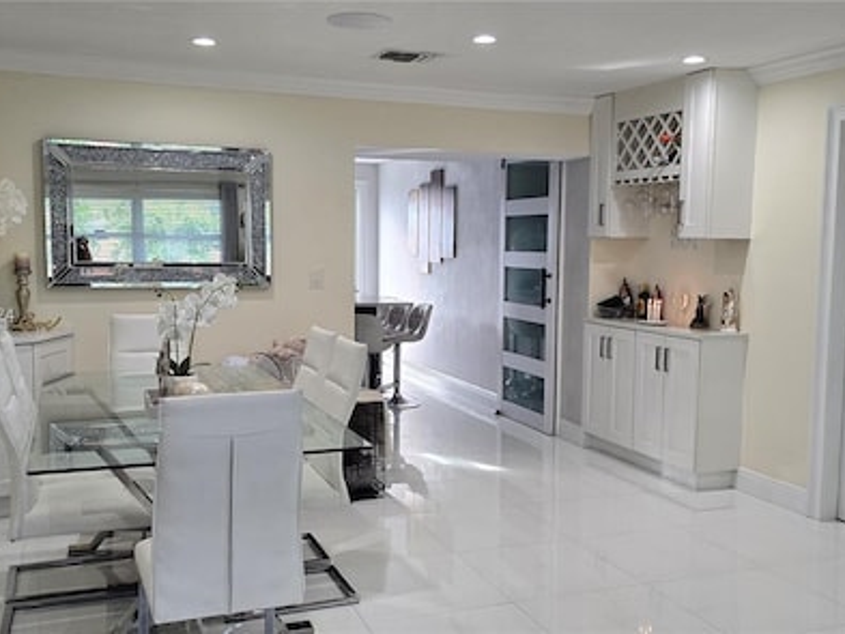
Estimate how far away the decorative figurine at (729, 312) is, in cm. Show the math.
Edge pixels: (729, 289), (729, 330)
Real span: about 23.6 cm
Apparent span = 330 - 289 = 41 px
Focal length: about 900 px
Depth = focal length * real span / apparent span = 900 * 23.6 / 41 = 518.0 cm
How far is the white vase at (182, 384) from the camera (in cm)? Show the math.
Edge pixels: (162, 388), (208, 387)
Real span: about 17.9 cm
Apparent span = sqrt((208 - 162)^2 + (388 - 387)^2) = 46 px
Depth = focal length * real span / apparent span = 900 * 17.9 / 46 = 350.2 cm
